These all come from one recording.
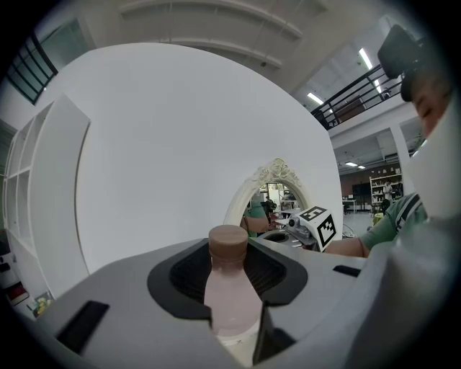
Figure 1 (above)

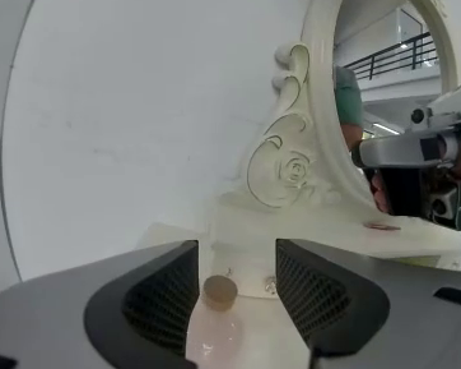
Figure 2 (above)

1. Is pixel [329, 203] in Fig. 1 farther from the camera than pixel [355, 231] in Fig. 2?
yep
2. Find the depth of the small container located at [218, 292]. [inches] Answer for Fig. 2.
approximately 6.7 in
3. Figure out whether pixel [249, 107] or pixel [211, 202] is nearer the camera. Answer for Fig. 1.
pixel [211, 202]
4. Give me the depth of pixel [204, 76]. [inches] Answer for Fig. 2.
approximately 12.5 in
